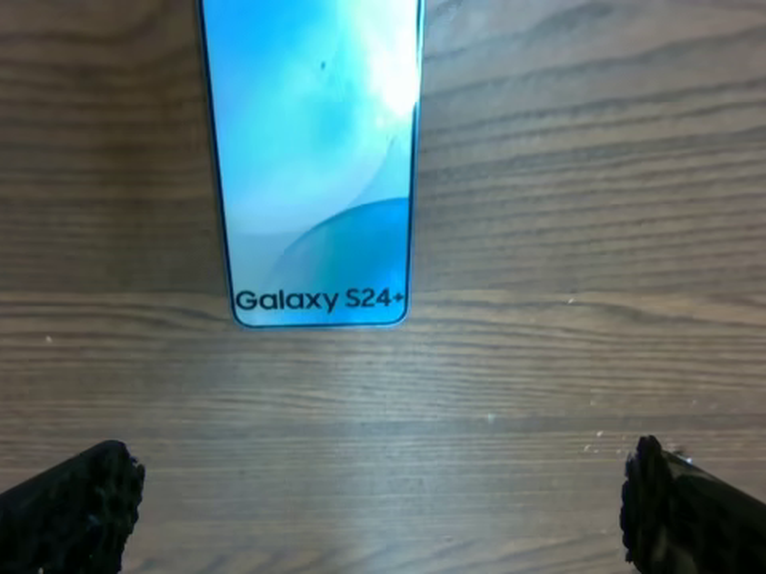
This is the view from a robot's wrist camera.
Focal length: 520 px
Right now, the phone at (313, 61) is 6 inches from the gripper tips.
